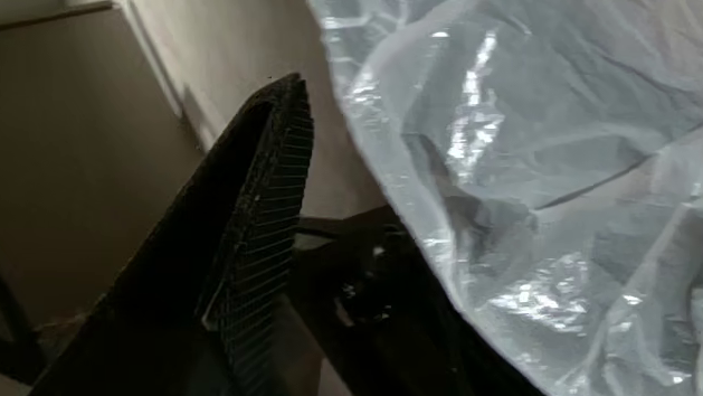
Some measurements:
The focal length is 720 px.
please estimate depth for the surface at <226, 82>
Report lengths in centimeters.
115.7

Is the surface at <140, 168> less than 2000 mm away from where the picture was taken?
Yes.

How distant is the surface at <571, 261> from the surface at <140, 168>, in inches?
45.8

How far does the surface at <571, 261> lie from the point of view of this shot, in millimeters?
193

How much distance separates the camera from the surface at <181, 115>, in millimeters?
1330

